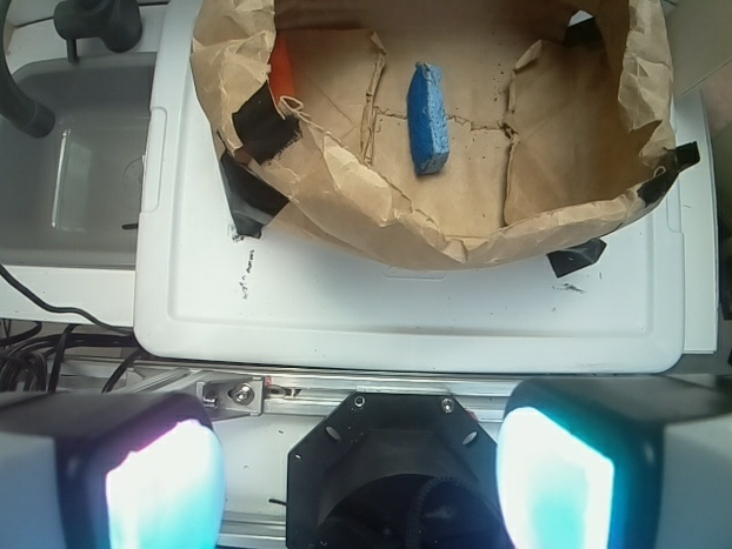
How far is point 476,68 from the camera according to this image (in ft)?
0.974

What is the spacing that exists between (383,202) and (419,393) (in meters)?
0.164

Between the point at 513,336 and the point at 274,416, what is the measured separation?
0.598ft

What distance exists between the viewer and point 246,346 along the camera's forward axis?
0.906 feet

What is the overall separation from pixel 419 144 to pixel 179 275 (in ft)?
0.654

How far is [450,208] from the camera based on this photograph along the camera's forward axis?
11.35 inches

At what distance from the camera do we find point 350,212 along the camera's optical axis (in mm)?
167

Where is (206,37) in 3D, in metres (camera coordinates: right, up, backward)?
(-0.081, 0.121, -0.188)

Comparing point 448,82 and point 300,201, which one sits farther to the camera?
point 448,82

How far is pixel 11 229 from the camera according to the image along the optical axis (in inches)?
12.08

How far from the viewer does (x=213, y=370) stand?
0.906 ft

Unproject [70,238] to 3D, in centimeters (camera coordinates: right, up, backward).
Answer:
(-27.0, 3.4, -32.9)

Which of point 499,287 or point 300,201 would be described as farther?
point 499,287

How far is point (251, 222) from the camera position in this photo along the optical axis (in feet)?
0.895

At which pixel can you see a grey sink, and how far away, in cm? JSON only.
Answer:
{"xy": [59, 180], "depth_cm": 33.8}

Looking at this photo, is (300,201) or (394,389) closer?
(300,201)

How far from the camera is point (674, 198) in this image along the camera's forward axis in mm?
295

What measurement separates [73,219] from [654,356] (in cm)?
50.1
